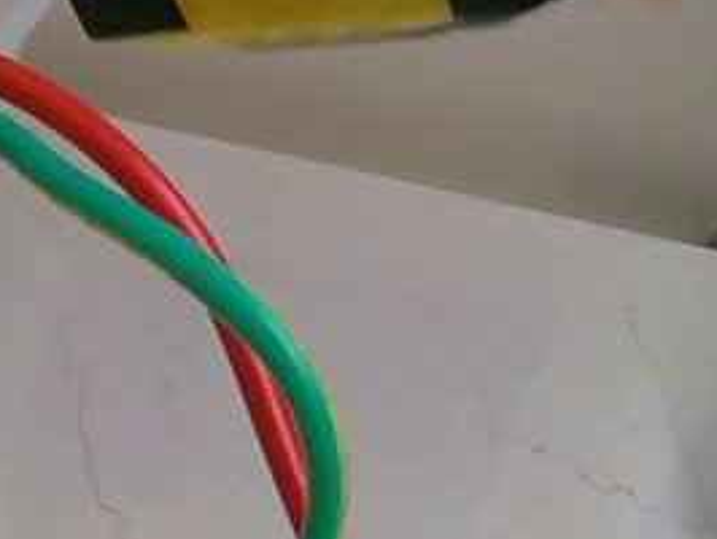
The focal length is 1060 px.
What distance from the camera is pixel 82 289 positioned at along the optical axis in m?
0.51

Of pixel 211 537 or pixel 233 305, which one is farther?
pixel 211 537

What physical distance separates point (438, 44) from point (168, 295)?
223mm

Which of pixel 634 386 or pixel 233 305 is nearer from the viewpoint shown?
pixel 233 305

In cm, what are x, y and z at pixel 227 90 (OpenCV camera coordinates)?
(-8.2, -11.0, 66.0)

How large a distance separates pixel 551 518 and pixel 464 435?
0.05 m

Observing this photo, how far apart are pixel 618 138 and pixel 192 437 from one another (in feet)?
1.08

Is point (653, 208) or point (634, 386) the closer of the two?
point (634, 386)

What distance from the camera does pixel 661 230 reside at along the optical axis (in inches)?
26.83

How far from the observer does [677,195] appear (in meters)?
0.67

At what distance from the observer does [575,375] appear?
0.52m

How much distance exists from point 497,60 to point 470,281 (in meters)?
0.14

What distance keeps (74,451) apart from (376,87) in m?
0.31

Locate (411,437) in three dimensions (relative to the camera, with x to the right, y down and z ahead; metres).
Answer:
(0.022, 0.075, 0.474)

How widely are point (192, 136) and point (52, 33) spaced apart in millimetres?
115

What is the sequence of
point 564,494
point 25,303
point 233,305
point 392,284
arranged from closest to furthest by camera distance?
point 233,305, point 564,494, point 25,303, point 392,284

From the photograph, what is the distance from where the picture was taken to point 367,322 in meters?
0.53

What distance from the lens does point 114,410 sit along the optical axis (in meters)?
0.46

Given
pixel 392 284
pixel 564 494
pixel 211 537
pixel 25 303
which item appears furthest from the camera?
pixel 392 284

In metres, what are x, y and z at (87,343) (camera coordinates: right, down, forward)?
(-0.126, 0.034, 0.483)

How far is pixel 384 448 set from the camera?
467 millimetres

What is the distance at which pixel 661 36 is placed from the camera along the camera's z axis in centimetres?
60.7

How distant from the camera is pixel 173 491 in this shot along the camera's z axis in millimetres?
428
